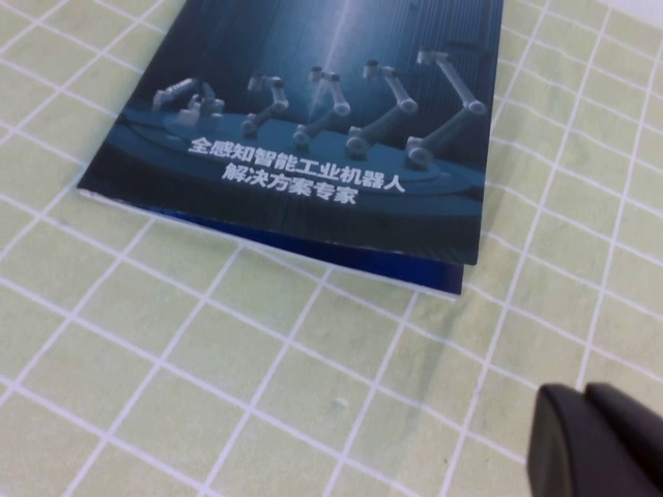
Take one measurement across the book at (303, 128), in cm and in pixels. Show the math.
Actual span ≈ 22.3 cm
Opposite edges: (121, 111), (487, 147)
Span in pixels = sqrt((487 - 121)^2 + (147 - 111)^2) = 368 px
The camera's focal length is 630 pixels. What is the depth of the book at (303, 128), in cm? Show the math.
Distance = focal length * actual span / span in pixels = 630 * 22.3 / 368 = 38.2 cm
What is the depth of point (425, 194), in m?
0.367
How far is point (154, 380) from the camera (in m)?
0.296
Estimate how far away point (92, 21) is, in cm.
41.2
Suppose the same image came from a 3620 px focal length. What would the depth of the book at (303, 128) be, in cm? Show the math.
Distance = focal length * actual span / span in pixels = 3620 * 22.3 / 368 = 219.4 cm
